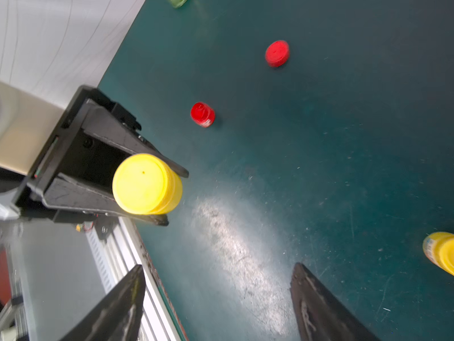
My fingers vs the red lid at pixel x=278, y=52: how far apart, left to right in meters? The side-to-side move that centers the gripper on the red lid at pixel x=278, y=52 is 0.099 metres to the right.
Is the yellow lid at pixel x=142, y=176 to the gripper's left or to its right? Aligning the TCP with the yellow lid at pixel x=142, y=176 requires a shift to the left.
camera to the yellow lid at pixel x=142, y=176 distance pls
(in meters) The yellow lid at pixel x=142, y=176 sits 0.109 metres from the camera.
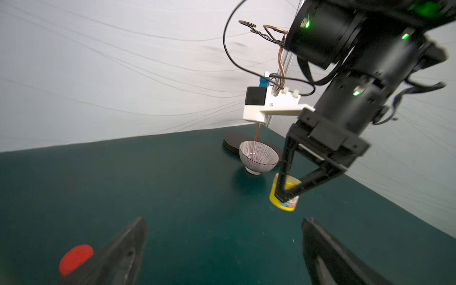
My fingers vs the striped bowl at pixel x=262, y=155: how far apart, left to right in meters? The side-to-side move that centers the gripper on the striped bowl at pixel x=262, y=155 is 0.107 metres to the right.
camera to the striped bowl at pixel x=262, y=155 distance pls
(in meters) The striped bowl at pixel x=262, y=155 sits 0.472 metres from the camera.
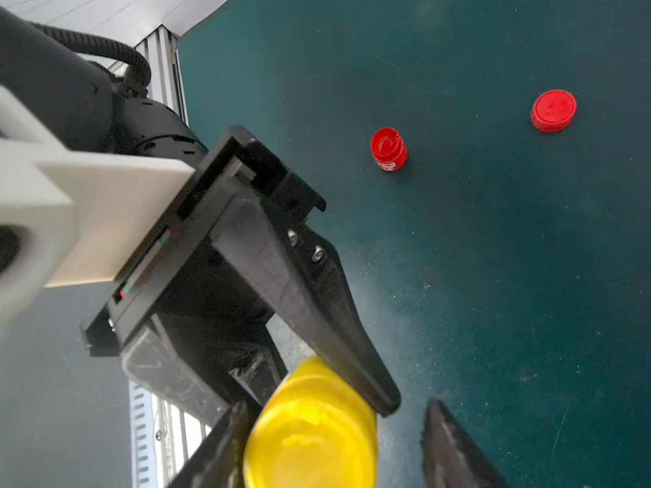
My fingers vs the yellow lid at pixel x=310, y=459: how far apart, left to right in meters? The side-to-side move that centers the gripper on the yellow lid at pixel x=310, y=459 is 0.006 metres to the left.
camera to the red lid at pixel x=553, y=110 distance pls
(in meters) The red lid at pixel x=553, y=110 sits 0.284 metres from the camera.
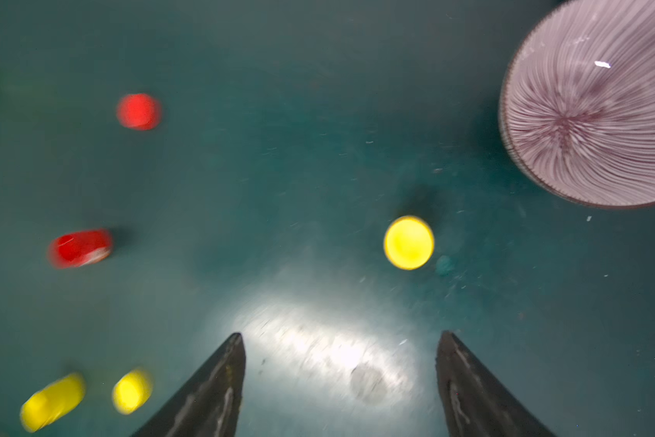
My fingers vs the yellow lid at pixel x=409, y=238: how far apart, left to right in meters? The side-to-side move that centers the gripper on the yellow lid at pixel x=409, y=238 is 0.051 metres to the right.
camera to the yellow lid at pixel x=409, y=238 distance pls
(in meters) The yellow lid at pixel x=409, y=238 sits 0.183 metres from the camera.
